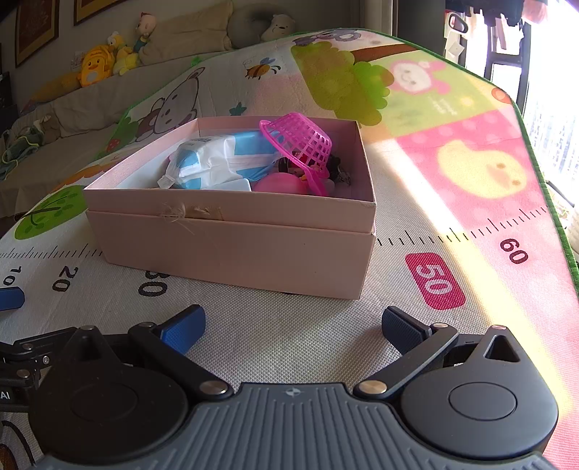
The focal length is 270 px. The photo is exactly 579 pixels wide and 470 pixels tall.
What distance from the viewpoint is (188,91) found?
0.596 meters

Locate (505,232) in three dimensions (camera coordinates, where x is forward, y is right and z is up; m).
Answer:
(0.206, 0.209, 0.011)

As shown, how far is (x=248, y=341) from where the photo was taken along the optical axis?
0.144 metres

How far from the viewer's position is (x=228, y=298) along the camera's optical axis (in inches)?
6.62

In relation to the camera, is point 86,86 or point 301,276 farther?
point 86,86

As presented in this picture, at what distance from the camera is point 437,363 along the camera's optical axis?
6.9 centimetres

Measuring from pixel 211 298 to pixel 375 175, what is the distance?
24.1 cm

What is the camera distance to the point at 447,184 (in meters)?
0.275

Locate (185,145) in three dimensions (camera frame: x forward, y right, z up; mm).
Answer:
(207, -92, 84)

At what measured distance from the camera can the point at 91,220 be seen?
6.39 inches

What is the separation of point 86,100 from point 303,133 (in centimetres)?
159.7

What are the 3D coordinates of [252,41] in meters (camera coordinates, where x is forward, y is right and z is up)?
(0.961, -0.187, 0.917)

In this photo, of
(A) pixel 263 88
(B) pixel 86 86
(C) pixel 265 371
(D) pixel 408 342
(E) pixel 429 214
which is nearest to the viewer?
(D) pixel 408 342

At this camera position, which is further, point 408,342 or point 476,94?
point 476,94

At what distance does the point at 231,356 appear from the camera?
136 millimetres

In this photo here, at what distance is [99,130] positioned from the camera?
1054 mm

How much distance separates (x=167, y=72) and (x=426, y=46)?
113.1 centimetres

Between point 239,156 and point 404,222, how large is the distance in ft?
0.515

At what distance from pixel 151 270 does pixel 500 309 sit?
25.9cm

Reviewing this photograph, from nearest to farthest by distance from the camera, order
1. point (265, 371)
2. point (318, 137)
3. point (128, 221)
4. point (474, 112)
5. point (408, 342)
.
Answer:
point (408, 342), point (265, 371), point (128, 221), point (318, 137), point (474, 112)

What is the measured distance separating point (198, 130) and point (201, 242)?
0.705 feet

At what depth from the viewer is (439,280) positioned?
0.178m

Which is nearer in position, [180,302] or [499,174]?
[180,302]
